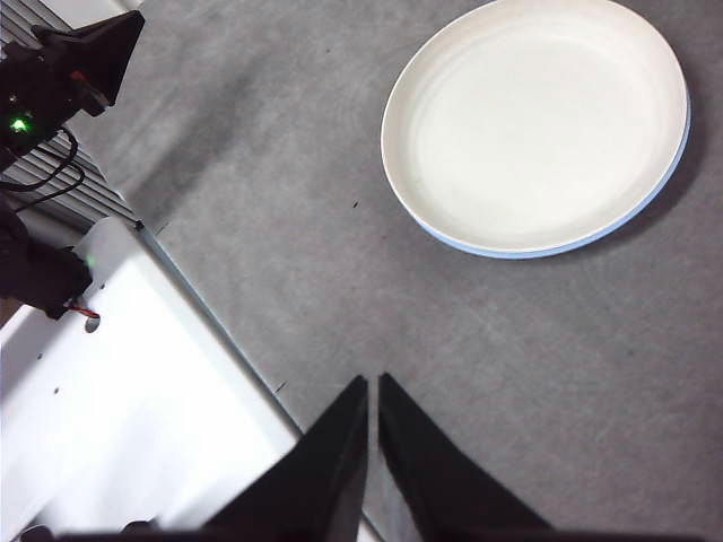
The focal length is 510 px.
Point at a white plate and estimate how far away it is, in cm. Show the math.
Position in the image: (536, 124)
Opposite edges: (382, 129), (688, 129)
Apparent size = 688 - 382 = 306 px
Actual size ≈ 20.5 cm
Depth = focal length × actual size / apparent size = 510 × 20.5 / 306 = 34.2 cm
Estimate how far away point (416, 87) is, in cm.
40.7
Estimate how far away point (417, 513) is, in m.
0.074
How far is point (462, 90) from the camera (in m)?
0.411
